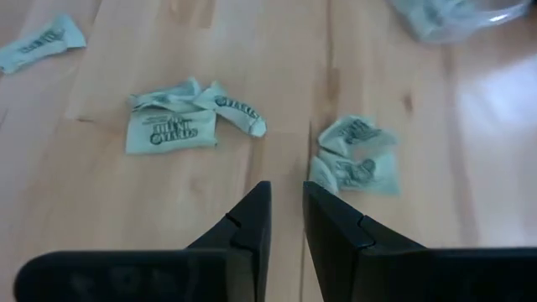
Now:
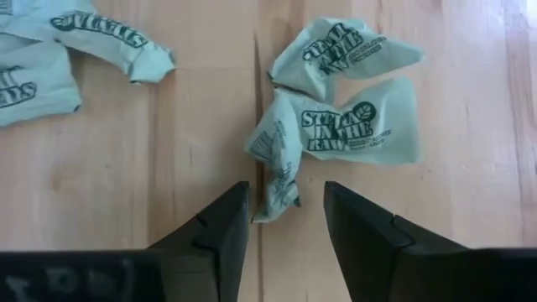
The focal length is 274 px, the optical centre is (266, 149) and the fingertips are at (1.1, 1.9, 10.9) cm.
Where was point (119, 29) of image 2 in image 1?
[247, 109]
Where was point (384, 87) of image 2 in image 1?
[378, 154]
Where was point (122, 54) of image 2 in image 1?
[246, 121]
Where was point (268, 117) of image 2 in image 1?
[316, 163]
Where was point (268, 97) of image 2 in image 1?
[315, 152]
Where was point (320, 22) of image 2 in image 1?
[348, 117]
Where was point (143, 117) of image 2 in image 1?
[246, 155]
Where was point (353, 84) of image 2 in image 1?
[362, 151]
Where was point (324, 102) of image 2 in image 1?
[346, 158]
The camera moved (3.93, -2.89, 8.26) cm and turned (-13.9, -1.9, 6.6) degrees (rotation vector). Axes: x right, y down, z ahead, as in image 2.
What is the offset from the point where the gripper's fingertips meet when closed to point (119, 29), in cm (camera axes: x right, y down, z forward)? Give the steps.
In image 1: (247, 109)
Lens distortion: small
Corrected for the turn = (247, 109) rotated by (13.9, 1.9, -6.6) degrees = (246, 40)
Disparity in x = 246 - 119 = 127 px
Pixels from centre = 246 - 266 = -20 px
Depth = (focal length * move right - pixels from centre * move ahead) / disparity = (274 * 3.93 - (-20) * 8.26) / 127 = (1076.82 - (-165.2)) / 127 = 1242.02 / 127 = 9.8 cm
Right of the camera = (x - centre x) * depth / focal length = (119 - 266) * 9.8 / 274 = -5.3 cm
Down from the camera = (y - centre y) * depth / focal length = (29 - 149) * 9.8 / 274 = -4.3 cm
From the fingertips = (right, down, depth) - fingertips = (-5.3, -4.3, 9.8) - (1.1, 1.9, 10.9) = (-6.4, -6.2, -1.1) cm
Would the fingertips close on that exact spot? no
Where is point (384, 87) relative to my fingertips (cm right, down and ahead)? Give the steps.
In image 1: (378, 154)
Lens distortion: small
Corrected for the turn = (378, 154) rotated by (13.9, 1.9, -6.6) degrees = (388, 72)
Disparity in y = 72 - 87 = -15 px
Pixels from centre = 72 - 149 = -77 px
Depth = (focal length * move down - pixels from centre * move ahead) / disparity = (274 * (-2.89) - (-77) * 8.26) / (-15) = (-791.86 - (-636.02)) / (-15) = -155.84 / (-15) = 10.4 cm
Right of the camera = (x - centre x) * depth / focal length = (384 - 266) * 10.4 / 274 = 4.5 cm
Down from the camera = (y - centre y) * depth / focal length = (87 - 149) * 10.4 / 274 = -2.4 cm
From the fingertips = (right, down, depth) - fingertips = (4.5, -2.4, 10.4) - (1.1, 1.9, 10.9) = (3.4, -4.3, -0.5) cm
Would the fingertips close on that exact spot? no
